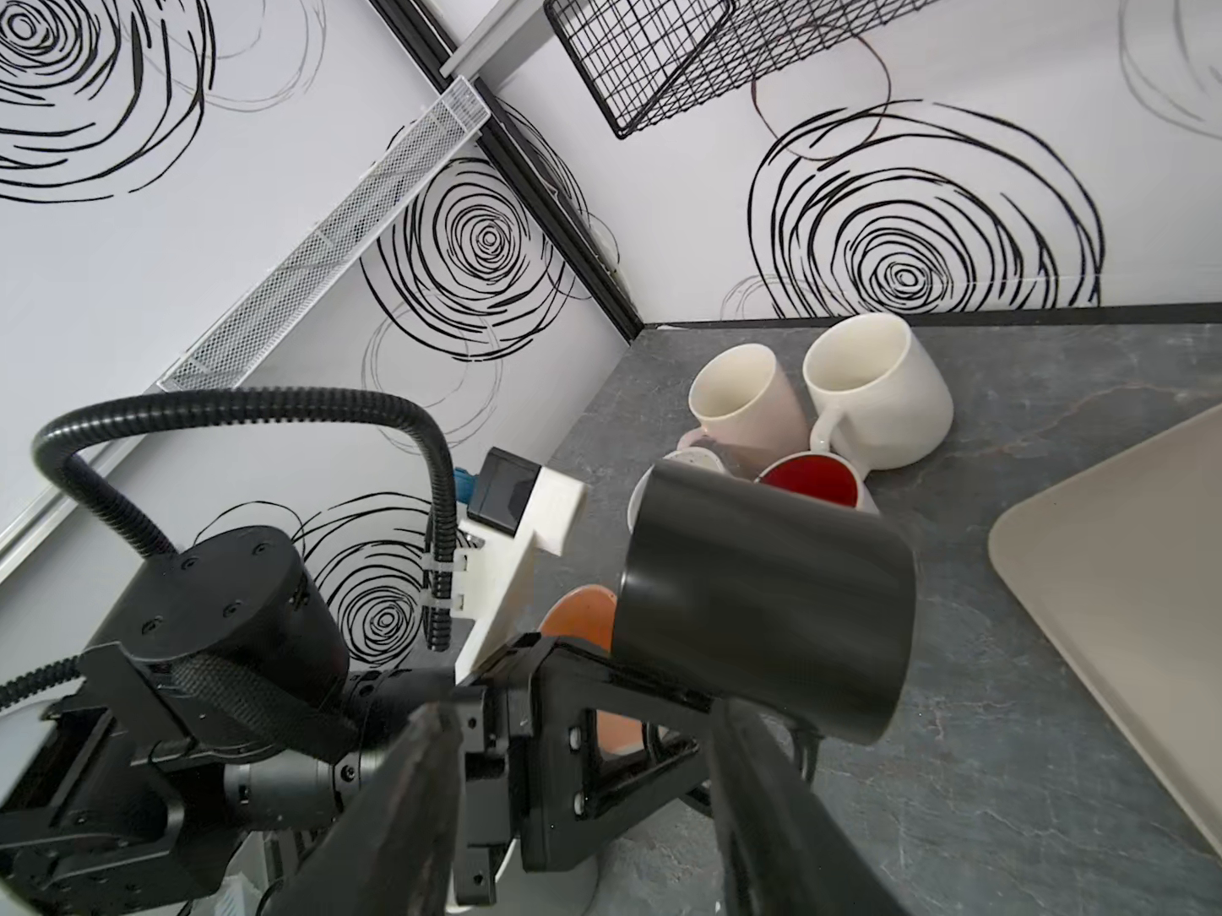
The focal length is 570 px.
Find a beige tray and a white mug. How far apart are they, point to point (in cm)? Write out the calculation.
Beige tray: pixel (1206, 569), depth ≈ 29.8 cm
White mug: pixel (880, 393), depth ≈ 40.8 cm
Difference across the image ≈ 14.5 cm
Depth difference = 40.8 − 29.8 = 11.0 cm
Total distance = √(difference across the image² + depth difference²) = √(14.5² + 11.0²) = 18.2 cm
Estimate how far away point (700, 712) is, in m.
0.20
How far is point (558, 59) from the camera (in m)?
0.66
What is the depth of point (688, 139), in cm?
61.9
